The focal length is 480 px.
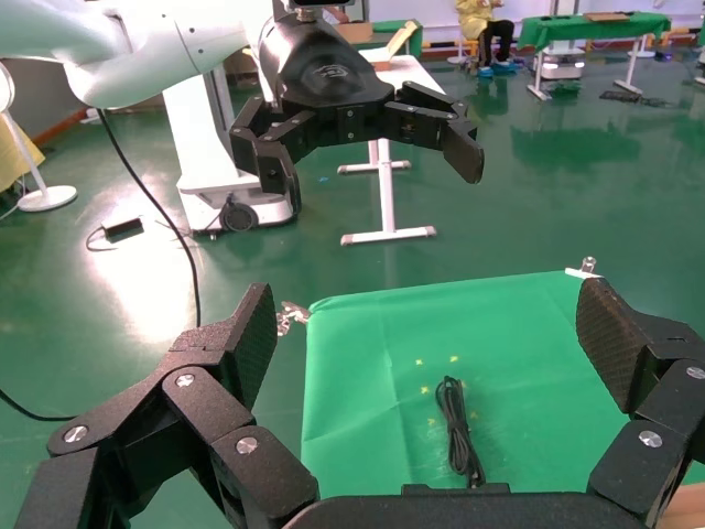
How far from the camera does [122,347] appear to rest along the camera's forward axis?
1.543 metres

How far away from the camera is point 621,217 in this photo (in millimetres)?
1915

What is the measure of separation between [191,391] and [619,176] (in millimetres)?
2581

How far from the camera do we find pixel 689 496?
54.0 cm

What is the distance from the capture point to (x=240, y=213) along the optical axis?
2.116 metres

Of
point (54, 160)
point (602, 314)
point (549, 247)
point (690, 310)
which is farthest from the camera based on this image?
point (54, 160)

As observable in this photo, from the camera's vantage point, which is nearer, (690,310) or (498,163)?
(690,310)

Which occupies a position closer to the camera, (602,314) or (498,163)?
(602,314)

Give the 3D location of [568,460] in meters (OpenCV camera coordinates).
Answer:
(0.294, 0.266, 0.624)

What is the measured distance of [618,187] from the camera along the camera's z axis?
2.149m

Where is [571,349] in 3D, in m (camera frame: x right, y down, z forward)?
(0.378, 0.148, 0.796)

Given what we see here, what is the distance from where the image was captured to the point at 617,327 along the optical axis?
0.118m

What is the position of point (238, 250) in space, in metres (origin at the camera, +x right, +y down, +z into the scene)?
(-0.451, -0.054, 1.972)

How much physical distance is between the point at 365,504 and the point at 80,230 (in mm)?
2502

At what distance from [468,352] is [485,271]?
91.9 cm

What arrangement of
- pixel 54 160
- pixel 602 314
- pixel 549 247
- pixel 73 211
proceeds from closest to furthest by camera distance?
1. pixel 602 314
2. pixel 549 247
3. pixel 73 211
4. pixel 54 160

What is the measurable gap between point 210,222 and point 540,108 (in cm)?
238.2

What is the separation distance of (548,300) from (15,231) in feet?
7.671

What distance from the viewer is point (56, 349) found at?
1.564 m

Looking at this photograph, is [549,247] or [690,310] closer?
[690,310]

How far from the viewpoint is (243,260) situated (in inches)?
74.97

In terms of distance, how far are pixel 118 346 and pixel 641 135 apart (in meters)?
2.890

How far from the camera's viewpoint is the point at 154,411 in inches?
3.98
